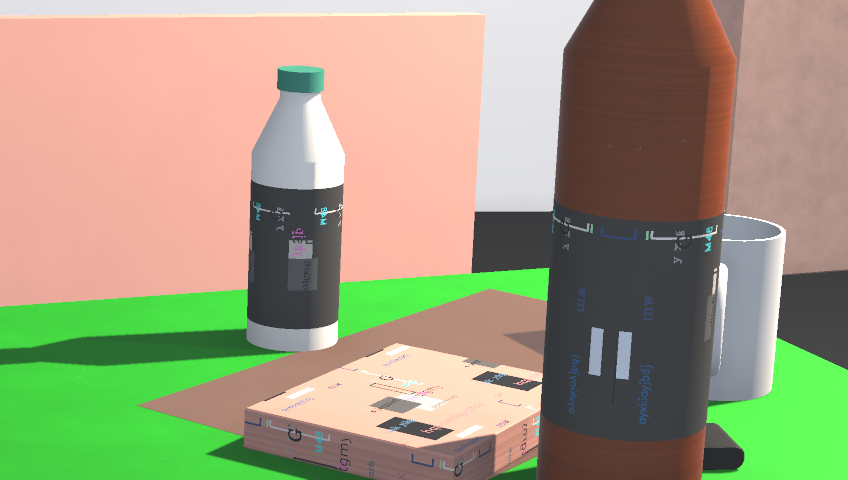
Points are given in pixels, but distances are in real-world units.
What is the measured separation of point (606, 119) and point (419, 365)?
258 millimetres

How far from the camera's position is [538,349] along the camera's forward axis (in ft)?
4.27

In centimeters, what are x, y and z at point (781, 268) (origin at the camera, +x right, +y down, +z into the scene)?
(22.1, 1.8, 121.5)

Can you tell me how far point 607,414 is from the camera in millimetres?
1001

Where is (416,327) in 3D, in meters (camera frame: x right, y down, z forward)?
(-0.005, 0.060, 1.339)

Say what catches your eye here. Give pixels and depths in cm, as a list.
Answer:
- bottle [295, 220]: 124.9 cm

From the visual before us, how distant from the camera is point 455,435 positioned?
1049 millimetres

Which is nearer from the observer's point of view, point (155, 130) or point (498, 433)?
point (498, 433)

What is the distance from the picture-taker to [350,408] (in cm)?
108.5

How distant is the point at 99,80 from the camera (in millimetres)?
1610

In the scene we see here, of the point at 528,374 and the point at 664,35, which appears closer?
the point at 664,35

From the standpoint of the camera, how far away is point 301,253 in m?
1.25

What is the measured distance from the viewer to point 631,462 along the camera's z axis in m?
1.00

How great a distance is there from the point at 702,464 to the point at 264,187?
0.36 m

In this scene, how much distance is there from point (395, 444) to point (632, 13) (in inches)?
10.10

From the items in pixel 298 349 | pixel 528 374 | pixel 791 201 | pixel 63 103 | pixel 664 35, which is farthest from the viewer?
pixel 791 201

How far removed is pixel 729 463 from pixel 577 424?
0.12 metres

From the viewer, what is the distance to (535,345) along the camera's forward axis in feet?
4.30
